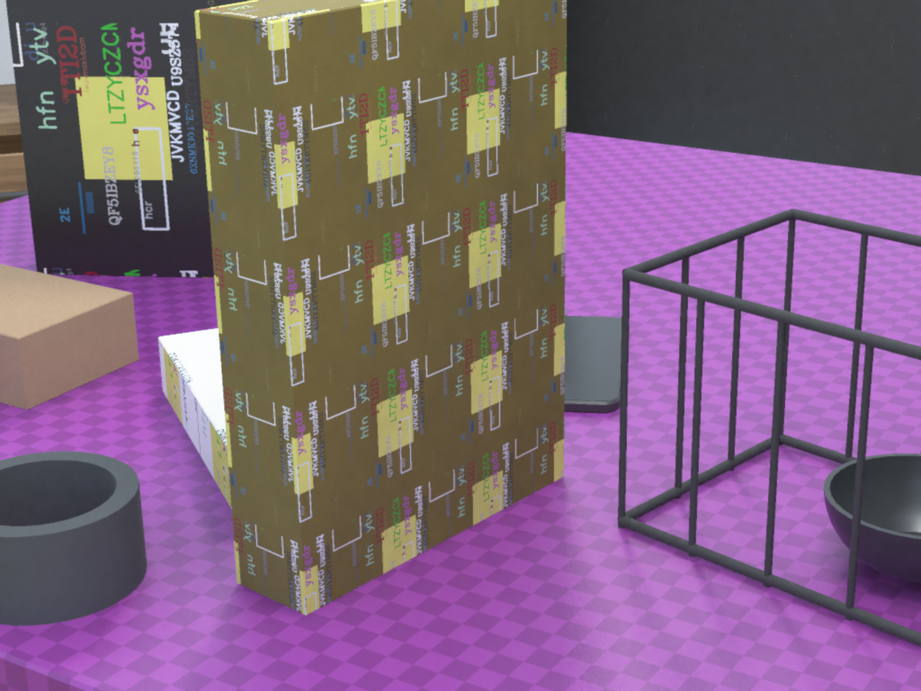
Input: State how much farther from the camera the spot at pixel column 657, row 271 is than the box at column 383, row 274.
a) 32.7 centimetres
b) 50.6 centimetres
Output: b
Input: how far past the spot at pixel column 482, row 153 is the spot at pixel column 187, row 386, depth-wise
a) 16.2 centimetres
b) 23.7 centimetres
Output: a
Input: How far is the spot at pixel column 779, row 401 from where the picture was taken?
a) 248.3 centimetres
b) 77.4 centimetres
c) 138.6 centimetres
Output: b
